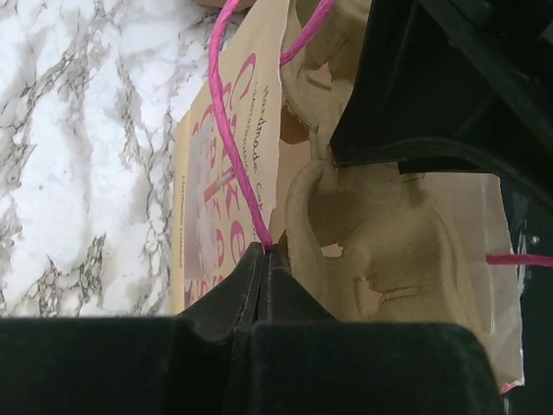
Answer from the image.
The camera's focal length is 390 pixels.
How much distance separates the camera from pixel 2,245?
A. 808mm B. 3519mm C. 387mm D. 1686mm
C
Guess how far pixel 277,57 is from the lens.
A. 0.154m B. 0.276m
A
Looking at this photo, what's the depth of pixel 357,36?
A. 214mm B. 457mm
A
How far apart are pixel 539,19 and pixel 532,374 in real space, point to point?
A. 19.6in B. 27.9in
A
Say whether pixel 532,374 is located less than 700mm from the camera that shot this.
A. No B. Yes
B
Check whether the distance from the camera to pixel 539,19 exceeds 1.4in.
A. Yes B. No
A
